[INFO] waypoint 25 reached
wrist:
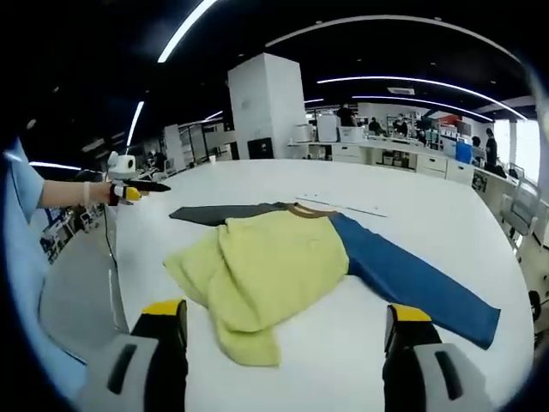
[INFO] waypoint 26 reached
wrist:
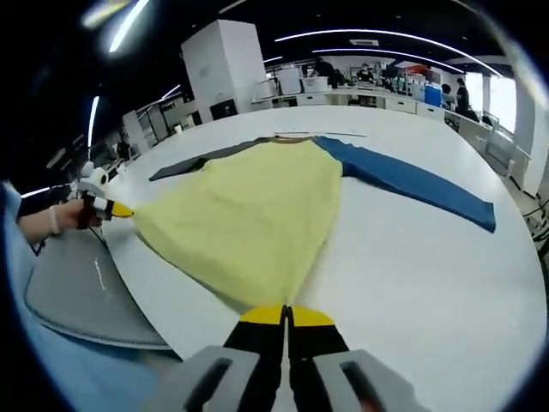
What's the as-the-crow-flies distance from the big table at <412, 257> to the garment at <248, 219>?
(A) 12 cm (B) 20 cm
B
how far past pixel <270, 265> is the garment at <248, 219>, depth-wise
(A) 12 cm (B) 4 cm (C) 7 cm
C
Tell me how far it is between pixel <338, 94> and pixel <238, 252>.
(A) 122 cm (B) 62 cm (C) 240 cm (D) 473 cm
C
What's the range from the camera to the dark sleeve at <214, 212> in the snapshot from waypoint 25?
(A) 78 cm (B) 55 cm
B
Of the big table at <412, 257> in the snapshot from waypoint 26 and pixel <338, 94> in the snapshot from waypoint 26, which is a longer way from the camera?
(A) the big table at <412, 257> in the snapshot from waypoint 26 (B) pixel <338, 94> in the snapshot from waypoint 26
B
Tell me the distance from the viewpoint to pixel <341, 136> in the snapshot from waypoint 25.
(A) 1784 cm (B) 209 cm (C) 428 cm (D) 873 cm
B
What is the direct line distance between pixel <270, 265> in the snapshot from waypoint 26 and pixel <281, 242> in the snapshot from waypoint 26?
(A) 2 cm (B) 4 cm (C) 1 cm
B
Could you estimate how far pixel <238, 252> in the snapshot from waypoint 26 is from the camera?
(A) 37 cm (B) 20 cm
B
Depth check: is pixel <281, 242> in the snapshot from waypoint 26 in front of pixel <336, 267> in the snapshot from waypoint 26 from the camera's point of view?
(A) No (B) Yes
A
